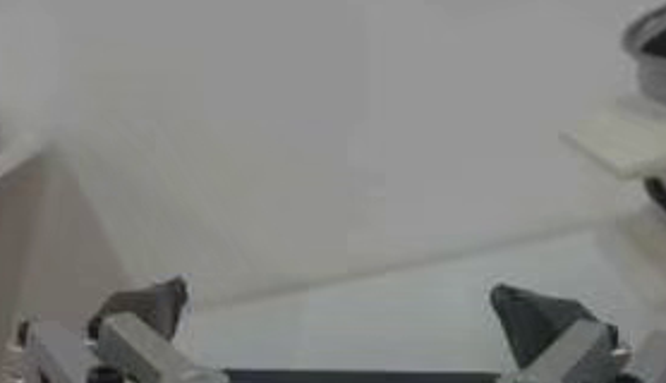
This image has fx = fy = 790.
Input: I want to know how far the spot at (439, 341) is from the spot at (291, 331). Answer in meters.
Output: around 0.138 m
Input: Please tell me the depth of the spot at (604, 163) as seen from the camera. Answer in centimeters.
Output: around 32.5 cm
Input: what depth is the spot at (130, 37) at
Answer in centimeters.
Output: around 67.0 cm
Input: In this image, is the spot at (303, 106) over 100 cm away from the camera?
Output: no
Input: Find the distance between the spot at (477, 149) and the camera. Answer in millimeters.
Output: around 692 mm
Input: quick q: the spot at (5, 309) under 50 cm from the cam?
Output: no
